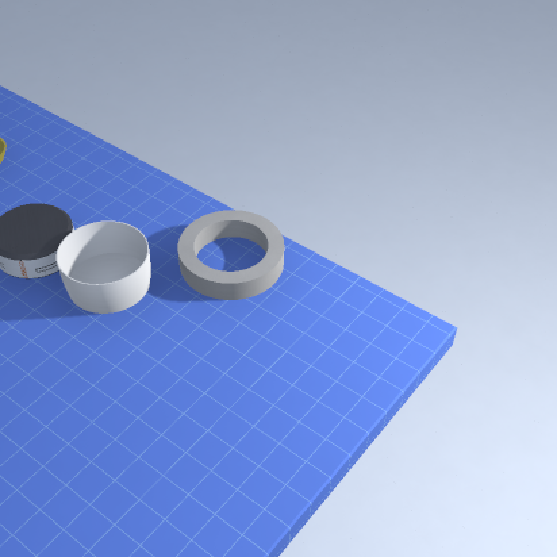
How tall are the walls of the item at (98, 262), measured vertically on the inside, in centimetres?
4 cm
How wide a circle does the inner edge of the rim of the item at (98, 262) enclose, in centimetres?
9 cm
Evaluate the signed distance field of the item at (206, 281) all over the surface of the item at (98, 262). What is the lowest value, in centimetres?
3 cm
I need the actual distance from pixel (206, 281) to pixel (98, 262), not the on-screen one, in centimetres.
12 cm
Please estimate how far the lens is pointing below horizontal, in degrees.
46 deg
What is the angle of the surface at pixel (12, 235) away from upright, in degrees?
90 deg
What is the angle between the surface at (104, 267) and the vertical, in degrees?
90 deg
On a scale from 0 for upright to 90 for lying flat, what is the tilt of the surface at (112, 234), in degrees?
3 deg
